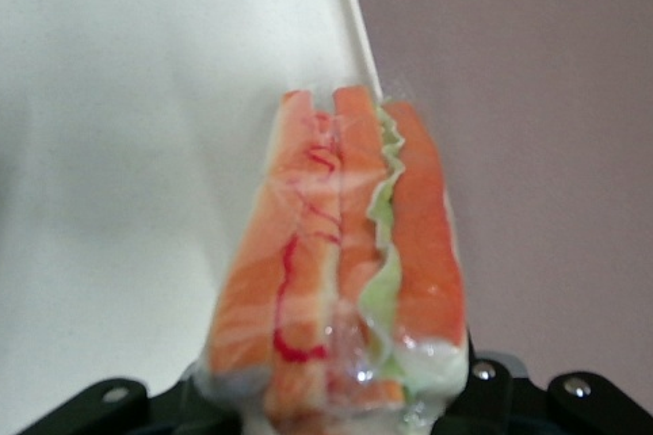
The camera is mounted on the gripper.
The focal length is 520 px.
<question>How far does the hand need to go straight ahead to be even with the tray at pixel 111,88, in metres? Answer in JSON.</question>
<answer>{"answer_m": 0.055}</answer>
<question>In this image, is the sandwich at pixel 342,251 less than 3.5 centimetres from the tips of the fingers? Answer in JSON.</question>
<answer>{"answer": false}</answer>
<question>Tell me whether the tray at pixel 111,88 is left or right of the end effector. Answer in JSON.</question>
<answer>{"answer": "left"}</answer>
